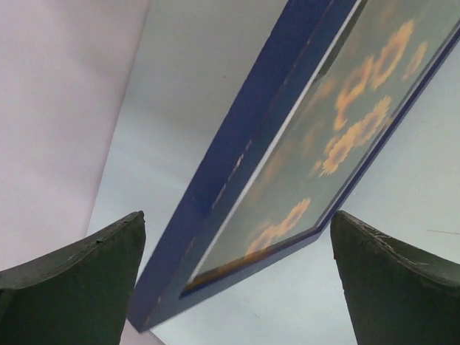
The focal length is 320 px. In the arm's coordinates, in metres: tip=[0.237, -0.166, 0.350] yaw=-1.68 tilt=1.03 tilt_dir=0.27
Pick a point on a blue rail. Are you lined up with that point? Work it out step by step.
Blue rail: pixel (235, 155)
Going straight down, the gripper lands at: (368, 201)
Error right in the image ≈ -0.001 m
Error up in the image ≈ 0.030 m
Image right, in the arm's axes = (cos(yaw), sin(yaw)) = (cos(-1.68), sin(-1.68)) = (-0.109, -0.994)
Image up, in the arm's axes = (-sin(yaw), cos(yaw)) = (0.994, -0.109)
Move = error right × image right + error up × image up = -0.001 × (-0.109, -0.994) + 0.030 × (0.994, -0.109) = (0.030, -0.002) m
Goal = tip + move = (0.237, -0.166) + (0.030, -0.002) = (0.267, -0.168) m
Distance to move = √(0.030² + (-0.002)²) = 0.030 m
Lined up (within 0.02 m)? 0.030 ≥ 0.02, so no
